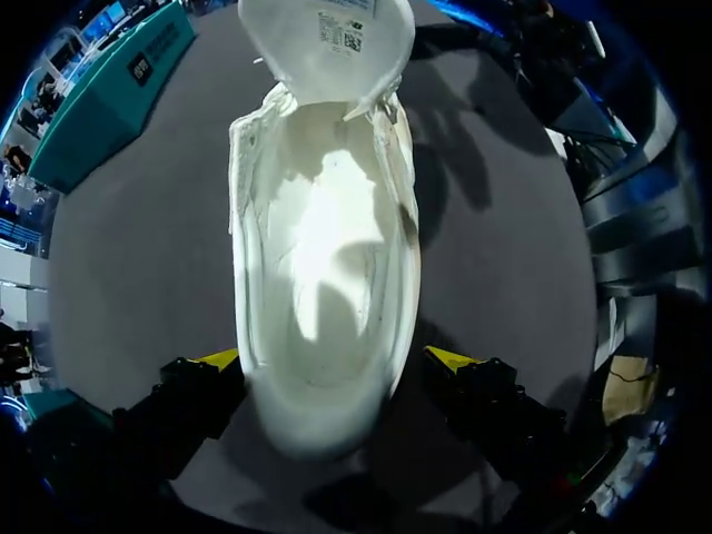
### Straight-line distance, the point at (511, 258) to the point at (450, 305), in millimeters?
roughly 79 mm

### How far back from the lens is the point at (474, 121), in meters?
roughly 0.204 m

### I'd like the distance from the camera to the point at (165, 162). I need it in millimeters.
roughly 193 mm

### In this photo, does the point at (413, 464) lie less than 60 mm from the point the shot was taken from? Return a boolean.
false

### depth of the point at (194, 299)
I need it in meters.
roughly 0.173 m

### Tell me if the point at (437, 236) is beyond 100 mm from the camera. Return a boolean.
true

